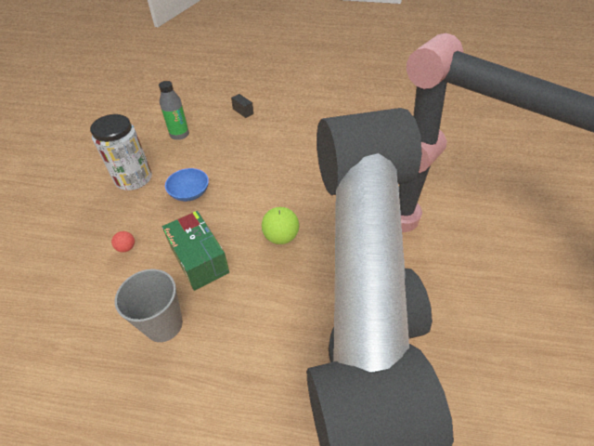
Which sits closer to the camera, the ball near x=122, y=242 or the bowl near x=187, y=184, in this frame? ball
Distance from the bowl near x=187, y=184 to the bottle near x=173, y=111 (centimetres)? 18.6
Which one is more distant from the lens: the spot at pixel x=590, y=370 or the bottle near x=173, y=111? bottle near x=173, y=111
